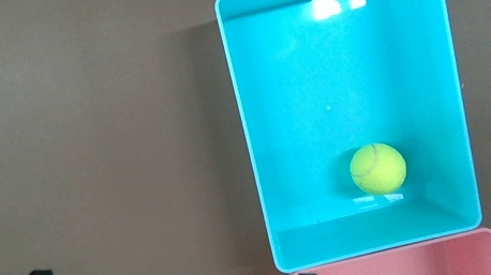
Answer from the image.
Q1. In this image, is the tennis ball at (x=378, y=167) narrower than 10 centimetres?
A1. yes

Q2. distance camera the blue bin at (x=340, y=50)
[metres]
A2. 0.543 metres or so.

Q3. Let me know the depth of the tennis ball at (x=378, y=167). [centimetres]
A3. Close to 49.8 centimetres.

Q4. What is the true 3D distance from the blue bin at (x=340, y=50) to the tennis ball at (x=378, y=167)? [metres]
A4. Close to 0.159 metres.

